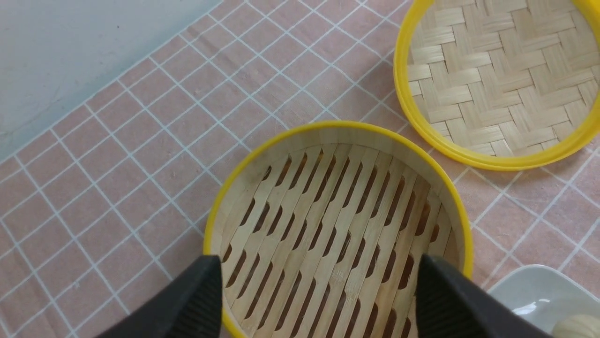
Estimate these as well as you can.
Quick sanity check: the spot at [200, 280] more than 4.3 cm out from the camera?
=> Yes.
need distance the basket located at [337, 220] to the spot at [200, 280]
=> Around 30.0 cm.
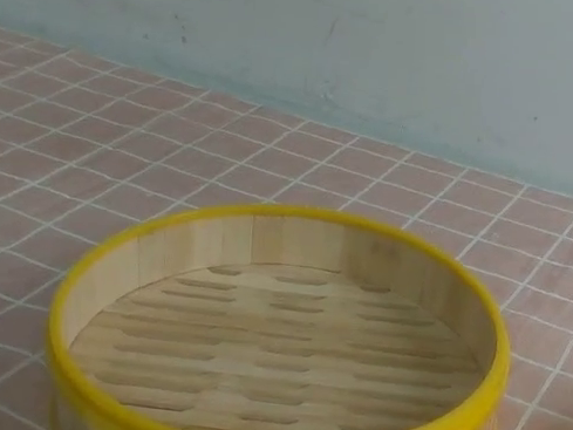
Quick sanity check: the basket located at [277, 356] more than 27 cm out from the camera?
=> Yes.
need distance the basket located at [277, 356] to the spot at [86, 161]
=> Around 31.9 cm.
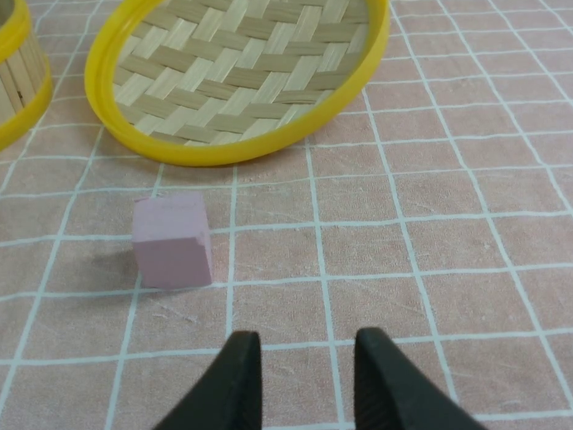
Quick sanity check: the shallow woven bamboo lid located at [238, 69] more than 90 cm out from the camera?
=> No.
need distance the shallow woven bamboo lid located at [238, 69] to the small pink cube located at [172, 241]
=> Around 19.4 cm.
